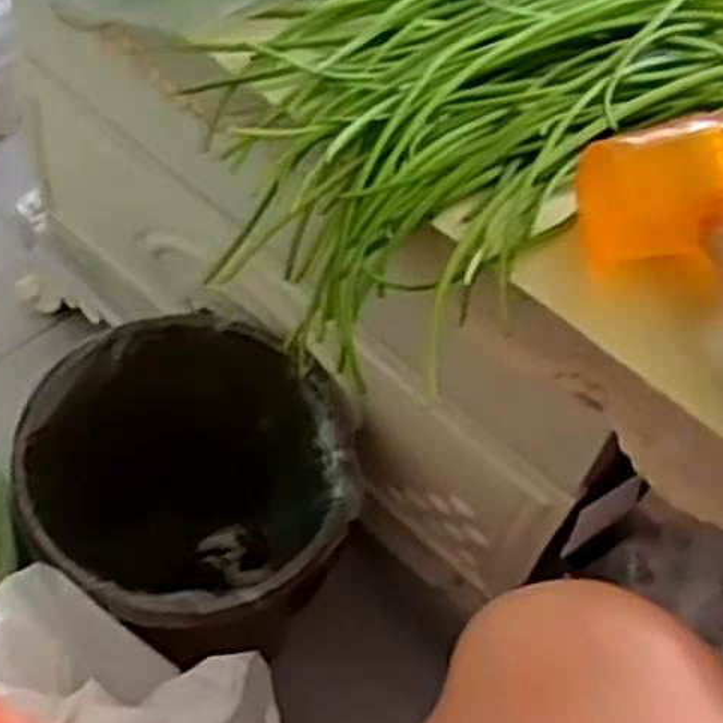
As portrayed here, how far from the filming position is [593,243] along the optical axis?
556 mm

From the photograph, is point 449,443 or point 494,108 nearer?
point 494,108

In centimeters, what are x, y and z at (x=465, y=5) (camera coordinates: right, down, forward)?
(6.0, -20.5, 62.9)

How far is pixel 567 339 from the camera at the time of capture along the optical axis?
0.540 metres

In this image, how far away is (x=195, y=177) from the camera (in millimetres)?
808

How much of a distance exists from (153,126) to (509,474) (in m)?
0.379

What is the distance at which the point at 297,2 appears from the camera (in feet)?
2.083

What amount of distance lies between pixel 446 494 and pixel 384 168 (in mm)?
278

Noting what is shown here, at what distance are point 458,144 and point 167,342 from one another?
290mm

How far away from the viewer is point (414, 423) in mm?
749

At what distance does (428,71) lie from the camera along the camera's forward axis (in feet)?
1.945

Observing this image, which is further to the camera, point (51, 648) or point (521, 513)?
point (521, 513)

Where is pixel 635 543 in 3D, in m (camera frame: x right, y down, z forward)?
(0.177, 0.118, 0.702)

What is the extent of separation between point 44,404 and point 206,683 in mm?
237

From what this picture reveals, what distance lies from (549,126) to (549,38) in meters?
0.069

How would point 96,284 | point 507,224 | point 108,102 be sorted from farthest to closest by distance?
point 96,284, point 108,102, point 507,224

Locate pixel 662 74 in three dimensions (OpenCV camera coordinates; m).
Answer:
(0.165, -0.158, 0.606)

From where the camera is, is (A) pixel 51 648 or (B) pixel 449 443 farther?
(B) pixel 449 443

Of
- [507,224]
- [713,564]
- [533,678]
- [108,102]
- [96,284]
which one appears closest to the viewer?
[533,678]

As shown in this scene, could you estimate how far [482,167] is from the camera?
56.2cm

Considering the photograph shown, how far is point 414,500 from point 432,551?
0.163 ft

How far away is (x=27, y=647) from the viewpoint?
0.547m

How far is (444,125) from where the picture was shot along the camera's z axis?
23.14 inches
